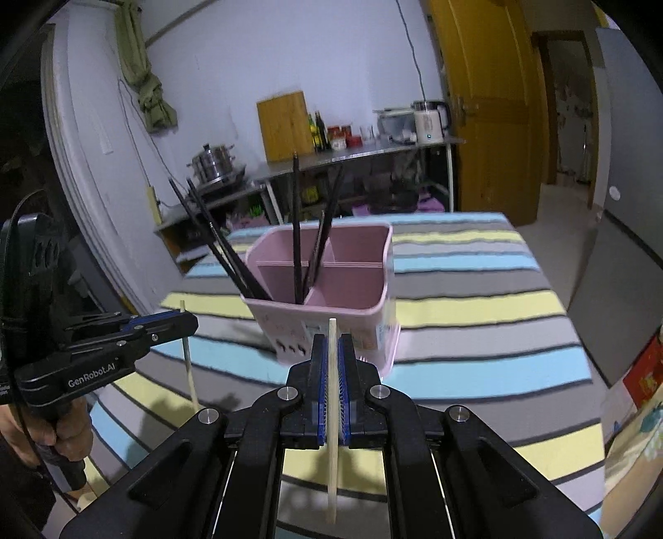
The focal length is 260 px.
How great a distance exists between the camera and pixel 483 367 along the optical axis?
0.23 m

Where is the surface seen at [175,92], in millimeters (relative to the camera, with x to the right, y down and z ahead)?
(-1044, -1257, 1143)

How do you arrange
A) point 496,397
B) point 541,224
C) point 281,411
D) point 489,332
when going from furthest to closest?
point 541,224 → point 489,332 → point 496,397 → point 281,411

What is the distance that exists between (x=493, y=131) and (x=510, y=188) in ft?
1.47

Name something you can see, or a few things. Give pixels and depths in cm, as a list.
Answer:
- pink divided utensil holder (352, 319): 20.7 cm
- steel counter (365, 155): 116.4 cm
- striped cloth (477, 315): 28.4 cm
- wooden door (489, 103): 104.5 cm

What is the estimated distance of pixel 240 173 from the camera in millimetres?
1338

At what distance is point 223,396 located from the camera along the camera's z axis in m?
0.28

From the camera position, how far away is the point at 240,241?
25.78 inches

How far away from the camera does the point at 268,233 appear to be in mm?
294

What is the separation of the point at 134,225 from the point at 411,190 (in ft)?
5.37

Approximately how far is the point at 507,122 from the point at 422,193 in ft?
2.66

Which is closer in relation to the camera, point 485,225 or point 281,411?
point 281,411

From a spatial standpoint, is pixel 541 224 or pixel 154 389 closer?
pixel 154 389

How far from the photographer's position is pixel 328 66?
1197mm

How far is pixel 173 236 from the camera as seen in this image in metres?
1.35

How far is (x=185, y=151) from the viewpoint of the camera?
140.4cm

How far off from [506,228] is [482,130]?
120.2cm

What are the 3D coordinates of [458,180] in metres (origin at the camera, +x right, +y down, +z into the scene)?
(0.800, -0.602, 1.356)
